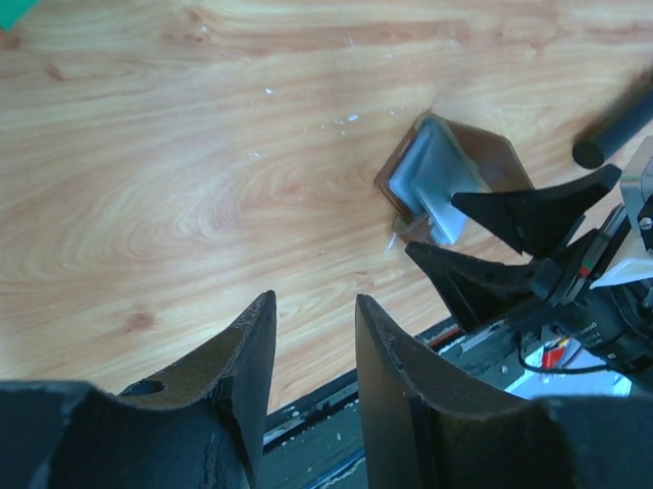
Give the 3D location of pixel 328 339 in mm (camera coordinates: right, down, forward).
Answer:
(1, 78, 360)

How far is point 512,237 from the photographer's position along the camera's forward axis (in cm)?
34.3

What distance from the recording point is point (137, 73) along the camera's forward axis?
22.9 cm

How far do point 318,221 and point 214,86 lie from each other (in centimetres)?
11.8

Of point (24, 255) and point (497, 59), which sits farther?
point (497, 59)

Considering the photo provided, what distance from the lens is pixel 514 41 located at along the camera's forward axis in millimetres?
402

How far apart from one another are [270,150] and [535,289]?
0.179 metres

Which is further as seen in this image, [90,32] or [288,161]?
[288,161]

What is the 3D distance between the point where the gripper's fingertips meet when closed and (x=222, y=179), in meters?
0.149

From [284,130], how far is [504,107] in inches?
9.51

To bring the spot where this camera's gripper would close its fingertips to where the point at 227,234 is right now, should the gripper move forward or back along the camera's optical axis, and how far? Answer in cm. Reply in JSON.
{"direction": "forward", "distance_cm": 13.4}

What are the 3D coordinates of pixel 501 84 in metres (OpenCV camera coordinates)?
(0.160, -0.148, 0.407)

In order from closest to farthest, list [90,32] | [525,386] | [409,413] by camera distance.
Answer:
[409,413]
[90,32]
[525,386]

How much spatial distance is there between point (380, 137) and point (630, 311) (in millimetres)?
200

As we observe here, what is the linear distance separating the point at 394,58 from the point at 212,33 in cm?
14.0

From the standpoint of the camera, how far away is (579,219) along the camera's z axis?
30.3cm

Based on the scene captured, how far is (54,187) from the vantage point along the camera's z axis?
0.722ft

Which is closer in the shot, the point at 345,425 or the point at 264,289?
the point at 264,289

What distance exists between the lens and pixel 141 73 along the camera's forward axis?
9.06 inches

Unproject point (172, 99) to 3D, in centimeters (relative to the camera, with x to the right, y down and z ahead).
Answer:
(-8.5, -8.1, 24.3)

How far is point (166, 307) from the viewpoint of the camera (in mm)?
272

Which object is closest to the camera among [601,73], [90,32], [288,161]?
[90,32]

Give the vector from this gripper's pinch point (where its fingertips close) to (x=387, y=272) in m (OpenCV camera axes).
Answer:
(0.056, 0.005, 0.231)

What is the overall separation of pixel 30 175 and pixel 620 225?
12.70 inches

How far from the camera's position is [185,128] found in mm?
251

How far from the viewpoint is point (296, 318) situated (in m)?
0.335

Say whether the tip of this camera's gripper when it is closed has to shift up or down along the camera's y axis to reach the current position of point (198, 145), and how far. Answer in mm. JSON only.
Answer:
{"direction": "up", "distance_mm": 77}
